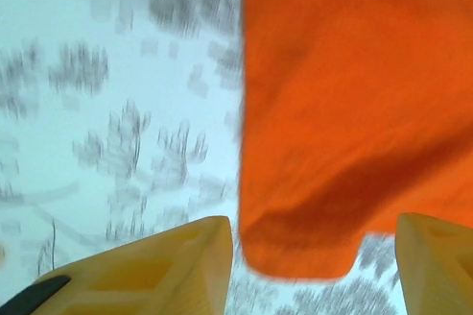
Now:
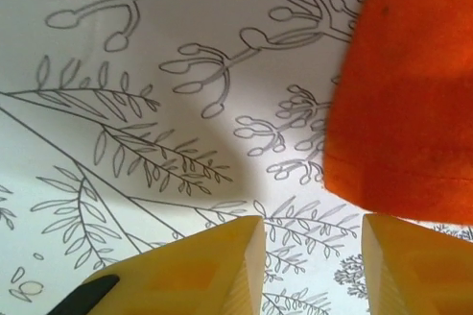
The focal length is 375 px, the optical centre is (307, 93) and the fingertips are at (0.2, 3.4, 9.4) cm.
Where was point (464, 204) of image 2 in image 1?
[306, 269]
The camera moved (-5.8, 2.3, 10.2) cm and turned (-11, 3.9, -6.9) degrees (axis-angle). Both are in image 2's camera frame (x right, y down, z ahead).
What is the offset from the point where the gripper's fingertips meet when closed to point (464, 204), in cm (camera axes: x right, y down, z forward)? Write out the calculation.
In image 1: (306, 269)
Lens distortion: small
Corrected for the turn = (306, 269) rotated by (11, -3.9, 6.9) degrees = (266, 185)
Shift in x = 266 - 464 = -198 px
Pixels from centre = 266 - 307 = -41 px
Depth = (focal length * move right - pixels from centre * move ahead) / shift = (375 * (-5.8) - (-41) * 10.2) / (-198) = (-2175 - (-418.2)) / (-198) = -1756.8 / (-198) = 8.9 cm
Right of the camera = (x - centre x) * depth / focal length = (464 - 307) * 8.9 / 375 = 3.7 cm
Down from the camera = (y - centre y) * depth / focal length = (204 - 93) * 8.9 / 375 = 2.6 cm
Offset = (right, down, depth) - fingertips = (3.7, 2.6, 8.9) - (0.2, 3.4, 9.4) = (3.5, -0.8, -0.5) cm
Would closing now pinch that exact spot? maybe
